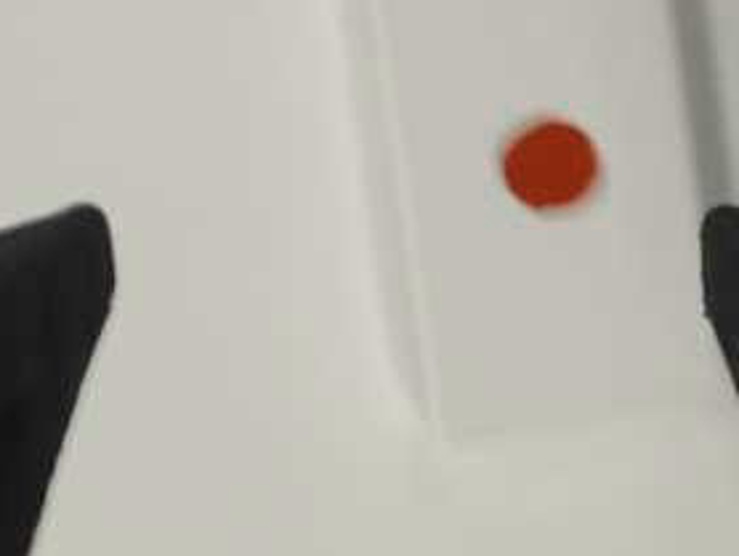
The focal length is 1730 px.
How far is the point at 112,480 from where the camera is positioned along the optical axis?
34.4cm

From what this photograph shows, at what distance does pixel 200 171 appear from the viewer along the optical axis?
34.4cm

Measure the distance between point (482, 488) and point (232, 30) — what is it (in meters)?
0.104

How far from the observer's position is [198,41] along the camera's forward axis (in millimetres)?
344

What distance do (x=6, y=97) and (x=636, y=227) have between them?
0.127m

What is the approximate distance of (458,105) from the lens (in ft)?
1.130

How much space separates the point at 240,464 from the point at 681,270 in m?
0.096

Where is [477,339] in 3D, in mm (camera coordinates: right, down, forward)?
(22, 12, 346)

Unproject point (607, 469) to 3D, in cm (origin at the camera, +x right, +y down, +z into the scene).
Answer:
(4.8, 3.8, 34.9)

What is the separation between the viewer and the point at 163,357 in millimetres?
344

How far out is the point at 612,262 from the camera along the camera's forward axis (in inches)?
13.59

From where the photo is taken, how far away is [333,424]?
346 millimetres

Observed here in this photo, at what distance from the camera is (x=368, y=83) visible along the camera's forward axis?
1.135 ft

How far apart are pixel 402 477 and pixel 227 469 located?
35 millimetres

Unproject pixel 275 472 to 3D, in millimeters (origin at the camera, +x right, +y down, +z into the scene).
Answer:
(-19, 38, 346)

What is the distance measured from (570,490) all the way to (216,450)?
0.071 m

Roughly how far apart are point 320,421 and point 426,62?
7.5 centimetres

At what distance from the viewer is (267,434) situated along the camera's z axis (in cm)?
34.5
